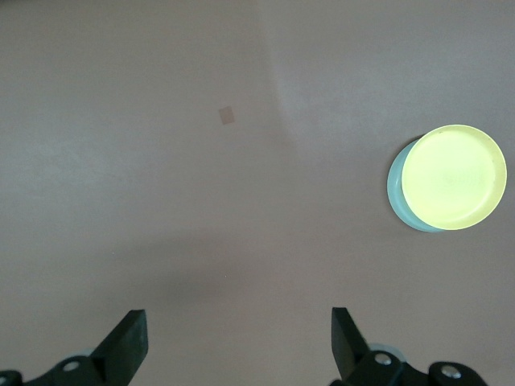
(1) Do you see a yellow plate anywhere? Answer yes or no.
Solution: yes
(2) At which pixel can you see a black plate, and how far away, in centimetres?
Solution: no black plate in this image
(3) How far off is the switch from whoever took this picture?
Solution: no switch in view
